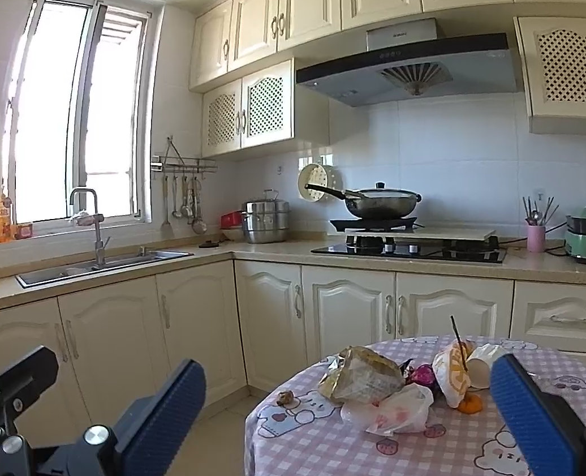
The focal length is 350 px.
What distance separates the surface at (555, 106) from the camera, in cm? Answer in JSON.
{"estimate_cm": 95.5}

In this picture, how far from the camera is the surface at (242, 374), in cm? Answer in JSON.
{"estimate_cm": 172.0}

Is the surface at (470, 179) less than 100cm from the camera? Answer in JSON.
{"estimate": false}

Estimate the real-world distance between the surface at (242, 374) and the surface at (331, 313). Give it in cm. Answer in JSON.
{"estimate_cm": 69.9}

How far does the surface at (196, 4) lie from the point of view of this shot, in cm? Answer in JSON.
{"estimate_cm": 190.8}

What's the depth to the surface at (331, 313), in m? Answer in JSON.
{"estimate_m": 1.354}

